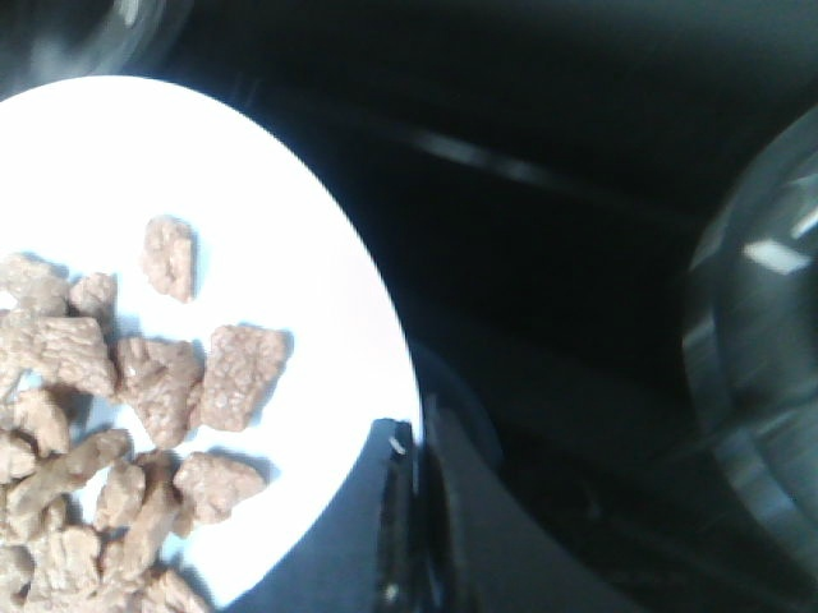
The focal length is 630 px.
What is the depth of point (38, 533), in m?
0.146
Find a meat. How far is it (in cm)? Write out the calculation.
Position in the image: (246, 360)
Endpoints: (233, 430), (252, 327)
Size in pixels = √((252 − 233)² + (430 − 327)²) = 105 px
Actual size ≈ 2.3 cm
Distance = focal length × actual size / size in pixels = 630 × 2.3 / 105 = 13.8 cm
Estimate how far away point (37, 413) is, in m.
0.150
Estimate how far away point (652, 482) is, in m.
0.211
